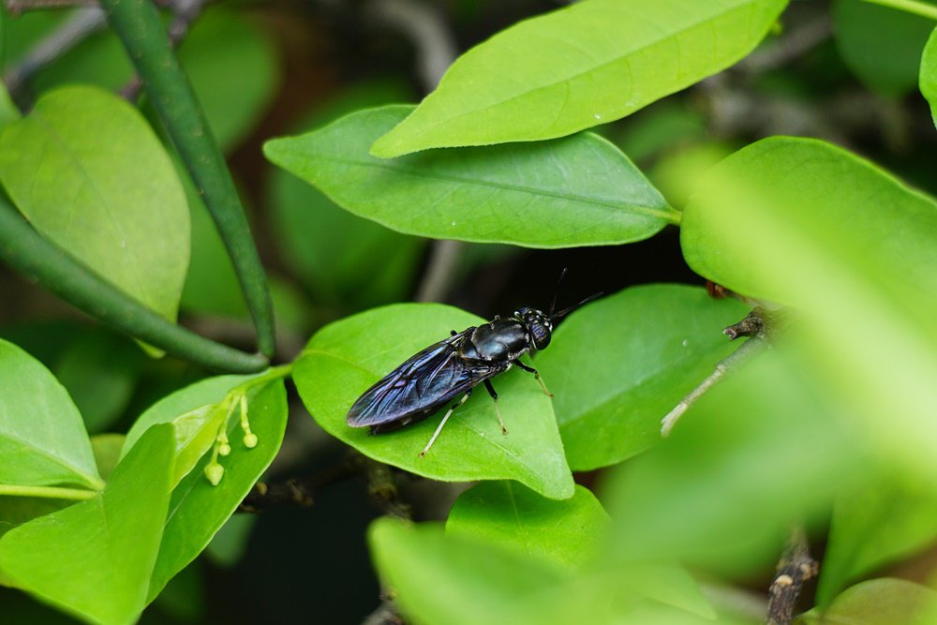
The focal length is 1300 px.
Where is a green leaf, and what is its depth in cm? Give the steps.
Pixel: (481, 186)
Opposite edges: (264, 153), (675, 212)
Apparent span = √((675 - 264)² + (212 - 153)²) = 415 px
Physical span ≈ 2.9 cm
Distance = focal length · physical span / apparent span = 1300 · 2.9 / 415 = 9.1 cm
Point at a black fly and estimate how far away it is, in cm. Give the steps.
Pixel: (453, 372)
Opposite edges: (349, 424), (600, 293)
Apparent span = √((600 - 349)² + (424 - 293)²) = 283 px
Physical span ≈ 2.2 cm
Distance = focal length · physical span / apparent span = 1300 · 2.2 / 283 = 10.1 cm
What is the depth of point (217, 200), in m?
0.09
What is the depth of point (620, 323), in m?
0.10
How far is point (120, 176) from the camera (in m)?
0.10
